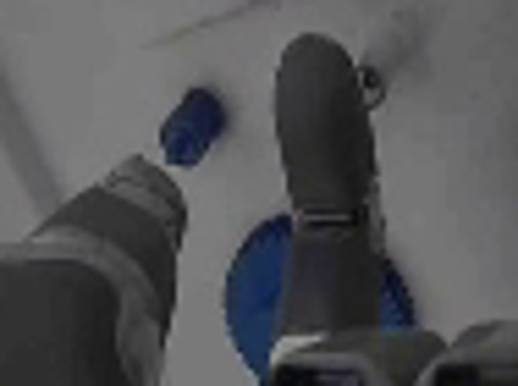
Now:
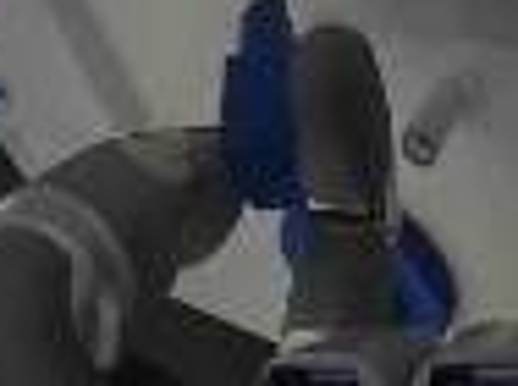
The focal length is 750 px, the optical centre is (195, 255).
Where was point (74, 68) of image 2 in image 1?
[2, 160]
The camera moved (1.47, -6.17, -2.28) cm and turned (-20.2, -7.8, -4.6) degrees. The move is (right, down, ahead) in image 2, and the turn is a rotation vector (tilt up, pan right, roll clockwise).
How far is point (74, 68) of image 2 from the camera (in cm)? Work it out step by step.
Match in image 1: (2, 160)
Lens distortion: too large to triangulate
Depth ≈ 24.7 cm
